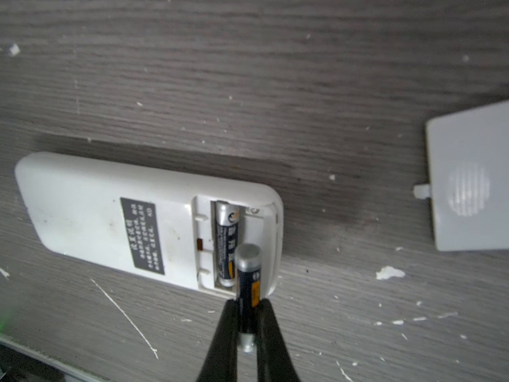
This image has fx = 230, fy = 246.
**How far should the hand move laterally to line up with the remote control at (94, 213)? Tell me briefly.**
Around 2.7 inches left.

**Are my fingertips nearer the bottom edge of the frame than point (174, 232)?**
Yes.

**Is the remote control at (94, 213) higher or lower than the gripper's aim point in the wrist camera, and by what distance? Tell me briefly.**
1.1 inches up in the wrist view.

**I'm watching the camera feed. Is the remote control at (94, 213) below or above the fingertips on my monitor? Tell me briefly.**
In the picture, the remote control at (94, 213) is above the fingertips.

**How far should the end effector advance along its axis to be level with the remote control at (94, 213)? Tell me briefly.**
1.1 inches forward.

